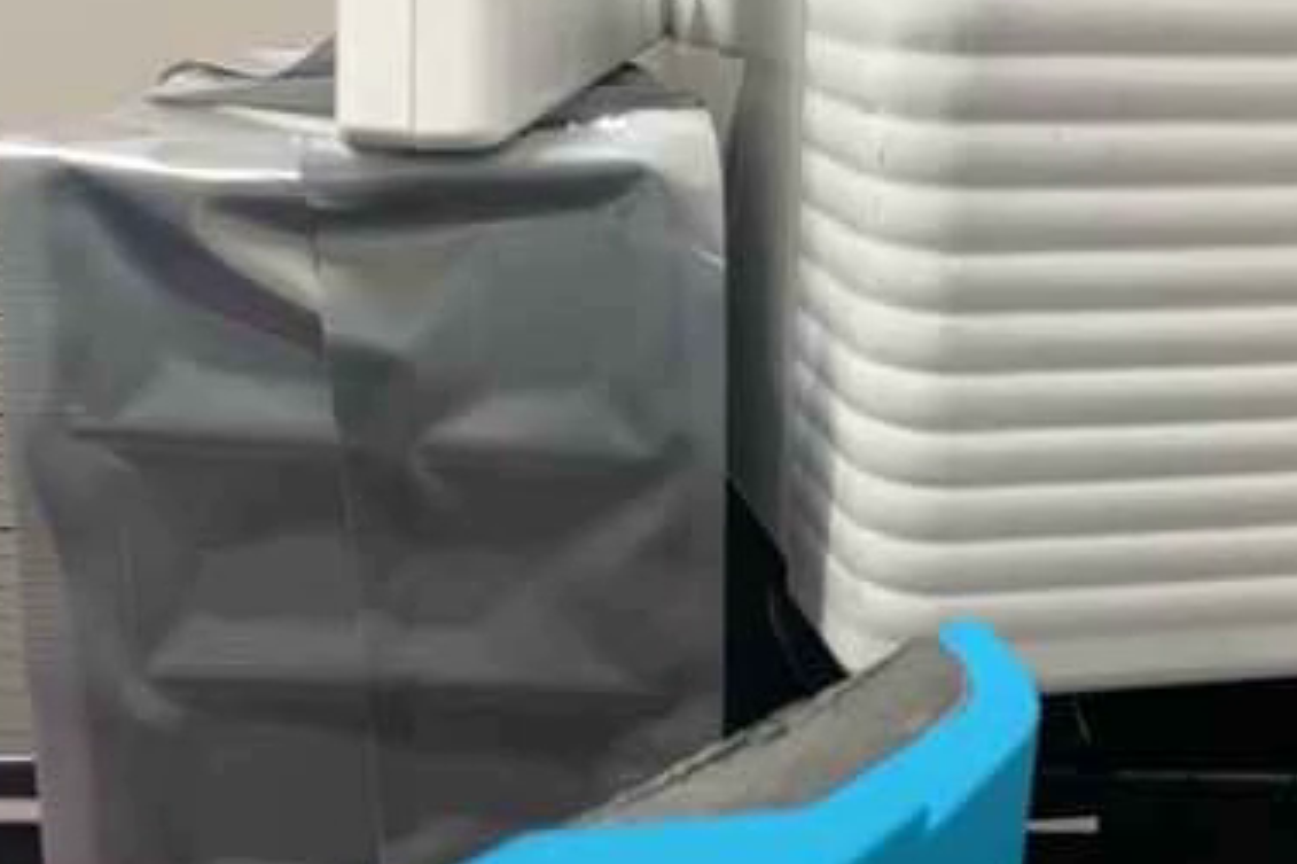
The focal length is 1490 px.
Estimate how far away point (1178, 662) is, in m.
0.208
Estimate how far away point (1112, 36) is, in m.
0.176
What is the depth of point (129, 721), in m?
0.209
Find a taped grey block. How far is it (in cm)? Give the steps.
Position in the image: (366, 504)
Edge pixels: (22, 518), (724, 491)
Apparent size = √((724 − 22)² + (518 − 491)²) = 703 px
True size ≈ 9.1 cm
Distance from the camera = focal length × true size / apparent size = 1490 × 9.1 / 703 = 19.3 cm
